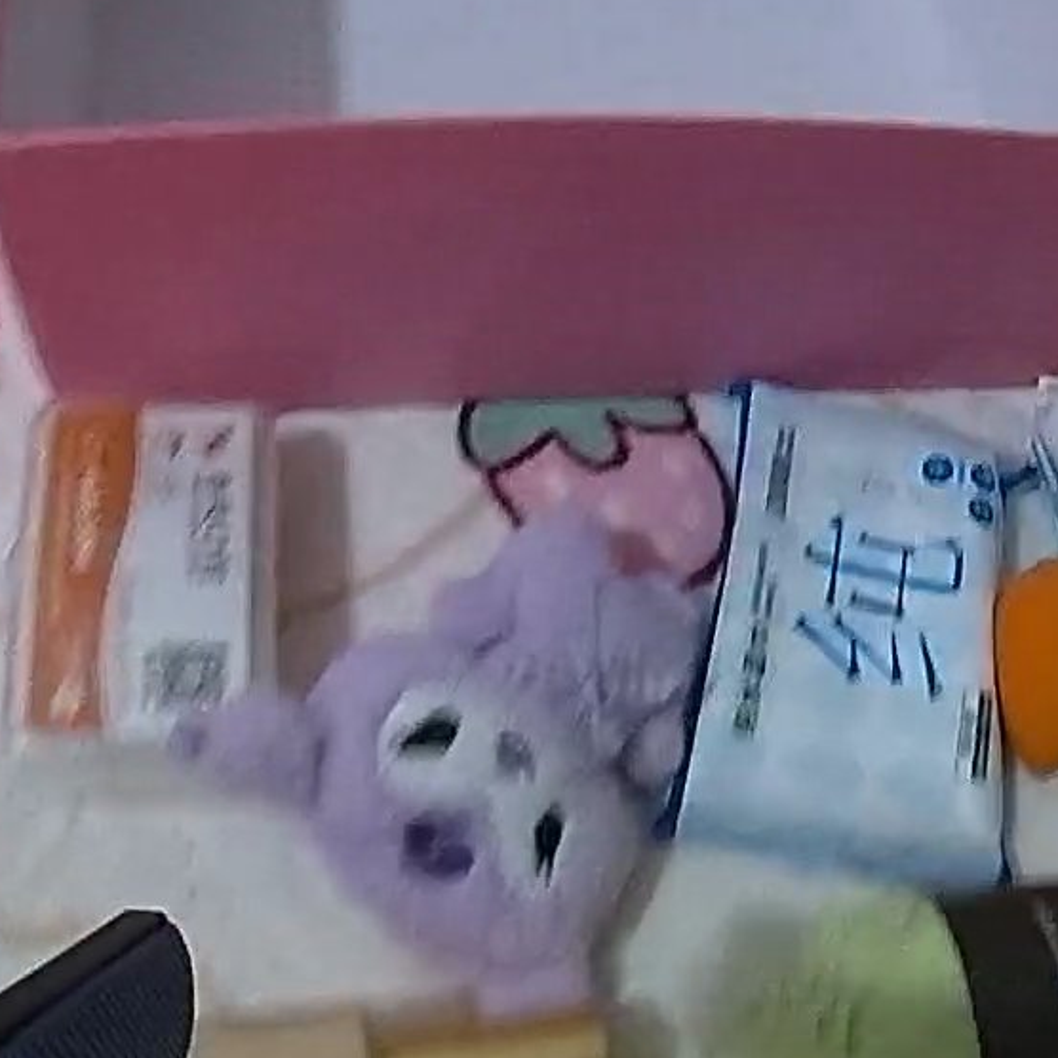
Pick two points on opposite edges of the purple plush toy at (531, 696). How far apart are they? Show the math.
Actual size ≈ 8.9 cm
Edge pixels: (359, 897), (634, 577)
Size in pixels = √((634 − 359)² + (897 − 577)²) = 422 px
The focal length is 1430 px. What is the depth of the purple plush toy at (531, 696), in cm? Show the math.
Distance from the camera = focal length × actual size / size in pixels = 1430 × 8.9 / 422 = 30.2 cm
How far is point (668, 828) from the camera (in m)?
0.314
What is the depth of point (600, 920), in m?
0.289
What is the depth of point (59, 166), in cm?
24.1
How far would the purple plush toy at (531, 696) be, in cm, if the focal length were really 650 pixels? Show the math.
Distance from the camera = focal length × actual size / size in pixels = 650 × 8.9 / 422 = 13.7 cm
